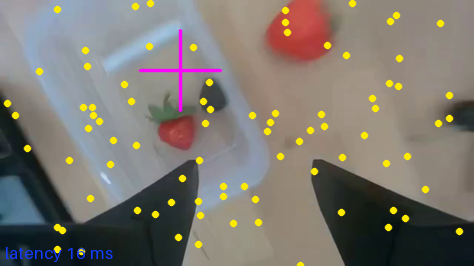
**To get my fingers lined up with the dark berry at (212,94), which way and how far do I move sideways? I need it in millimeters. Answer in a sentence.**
Taken left-right from the claw, the dark berry at (212,94) is located 32 millimeters left.

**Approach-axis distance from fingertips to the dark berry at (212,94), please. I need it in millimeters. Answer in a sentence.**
The along-axis distance from the fingertips to the dark berry at (212,94) works out to 100 millimeters.

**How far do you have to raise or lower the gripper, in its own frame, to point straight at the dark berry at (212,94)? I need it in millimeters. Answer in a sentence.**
According to the wrist camera, the dark berry at (212,94) sits relative to the claw's center line at 15 millimeters up.

